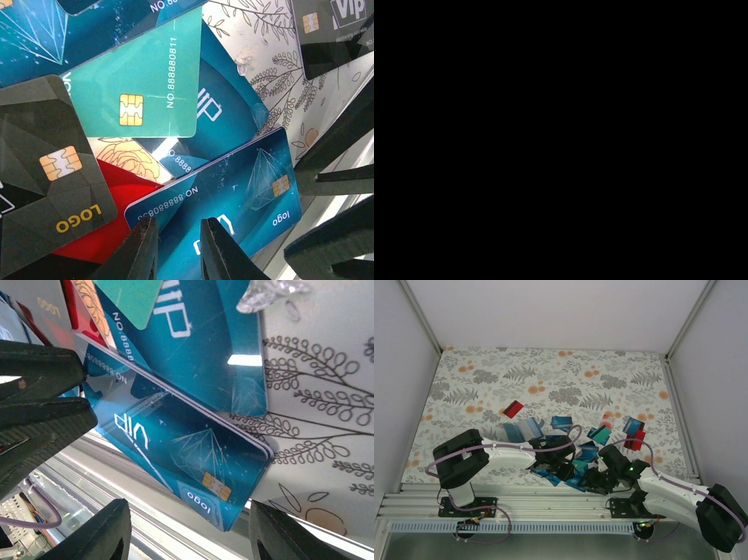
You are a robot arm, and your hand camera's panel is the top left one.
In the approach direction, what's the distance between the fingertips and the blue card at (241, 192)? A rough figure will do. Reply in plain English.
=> 24 millimetres.
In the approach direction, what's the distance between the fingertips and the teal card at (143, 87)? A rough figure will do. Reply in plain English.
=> 20 millimetres.
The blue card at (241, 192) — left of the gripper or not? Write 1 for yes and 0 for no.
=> 0
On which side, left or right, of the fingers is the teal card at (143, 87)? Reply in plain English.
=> Left, I think.
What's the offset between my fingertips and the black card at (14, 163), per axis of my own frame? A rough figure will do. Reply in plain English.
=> Move the gripper 51 millimetres to the left, 32 millimetres up and 5 millimetres back.
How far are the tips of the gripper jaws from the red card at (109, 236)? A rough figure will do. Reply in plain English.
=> My estimate: 26 millimetres.
